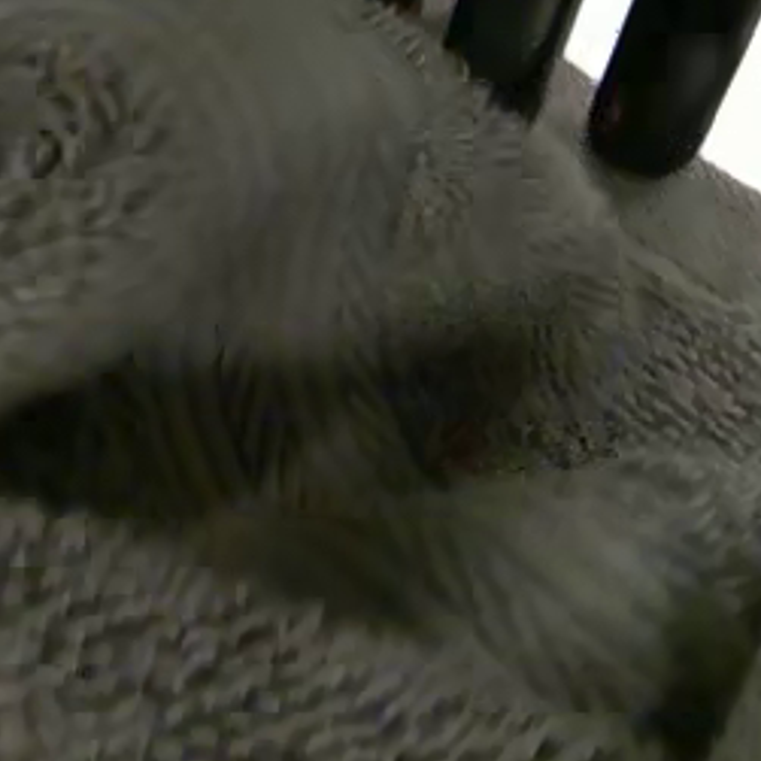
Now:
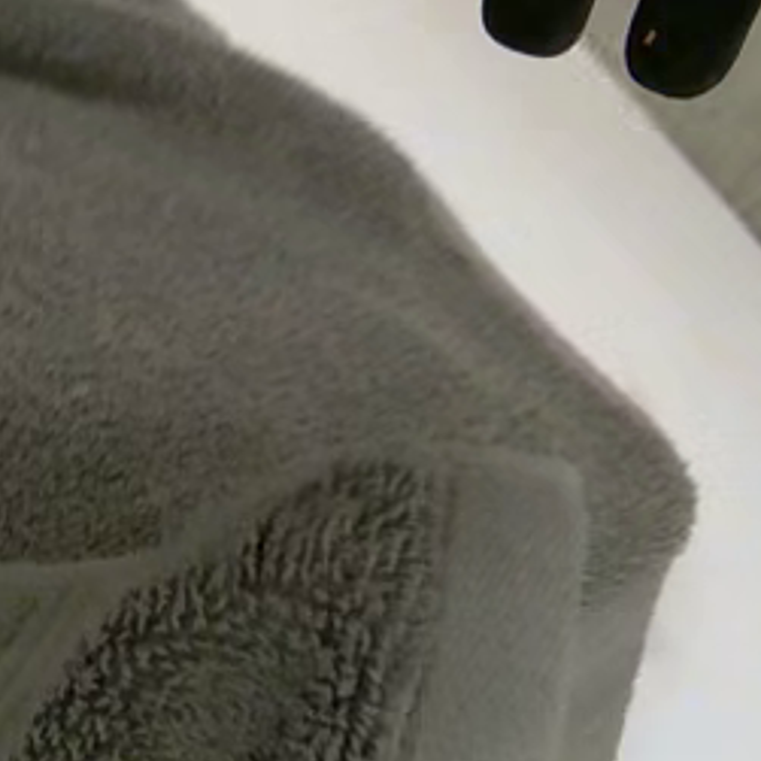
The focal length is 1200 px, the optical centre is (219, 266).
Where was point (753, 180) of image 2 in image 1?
out of view
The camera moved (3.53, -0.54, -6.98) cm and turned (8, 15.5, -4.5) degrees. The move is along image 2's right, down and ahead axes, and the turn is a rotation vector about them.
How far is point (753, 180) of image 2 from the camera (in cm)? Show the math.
Same point in image 1: out of view, so can't triangulate
Estimated depth ≈ 67.5 cm
